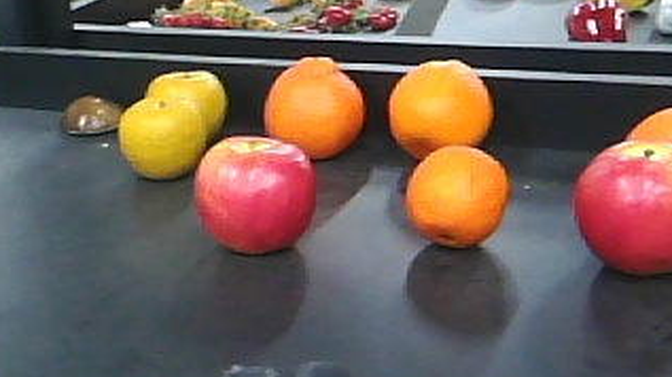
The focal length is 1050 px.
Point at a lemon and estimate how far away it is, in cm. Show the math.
Pixel: (162, 132)
Edge pixels: (119, 137), (206, 137)
Size in pixels = 206 - 119 = 87 px
Physical size ≈ 8.0 cm
Depth = focal length * physical size / size in pixels = 1050 * 8.0 / 87 = 96.6 cm
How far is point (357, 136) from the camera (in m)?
1.052
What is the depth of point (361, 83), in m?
1.040
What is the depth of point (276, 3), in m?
1.604
